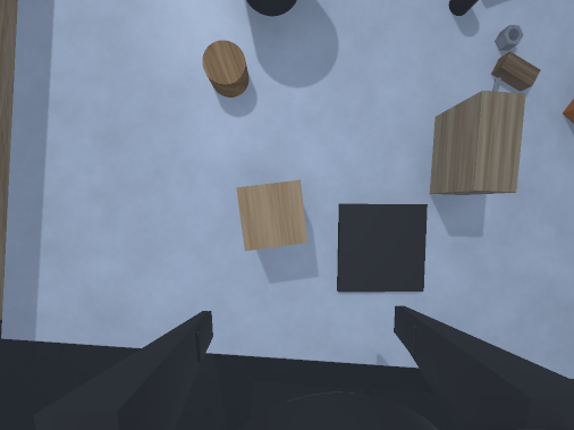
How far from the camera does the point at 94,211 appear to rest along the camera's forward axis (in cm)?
22.8

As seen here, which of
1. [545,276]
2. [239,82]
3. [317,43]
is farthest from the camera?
[545,276]

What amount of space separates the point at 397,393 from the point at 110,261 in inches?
52.21

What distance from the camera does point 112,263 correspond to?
9.13 inches

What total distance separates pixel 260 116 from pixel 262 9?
103 millimetres

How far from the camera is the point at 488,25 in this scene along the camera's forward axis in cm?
23.8

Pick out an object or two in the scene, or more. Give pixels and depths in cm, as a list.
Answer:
- nut (508, 38): 22.9 cm
- block (272, 215): 18.3 cm
- cylinder (226, 68): 20.3 cm
- tile (381, 247): 23.9 cm

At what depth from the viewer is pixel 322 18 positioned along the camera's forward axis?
229mm

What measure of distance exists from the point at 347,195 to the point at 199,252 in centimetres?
17.5

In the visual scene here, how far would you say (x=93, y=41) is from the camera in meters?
0.220

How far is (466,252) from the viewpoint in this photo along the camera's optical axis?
9.82 inches

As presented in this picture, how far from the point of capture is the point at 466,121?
199 millimetres

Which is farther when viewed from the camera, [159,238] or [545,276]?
[545,276]

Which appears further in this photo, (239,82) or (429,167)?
(429,167)

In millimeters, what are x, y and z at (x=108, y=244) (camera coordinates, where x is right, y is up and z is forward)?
(-191, -32, 231)

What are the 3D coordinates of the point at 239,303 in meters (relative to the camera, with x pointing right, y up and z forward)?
(-0.053, -0.099, 0.240)

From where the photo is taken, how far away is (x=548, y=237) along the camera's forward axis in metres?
0.253

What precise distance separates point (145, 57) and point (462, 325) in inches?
18.10
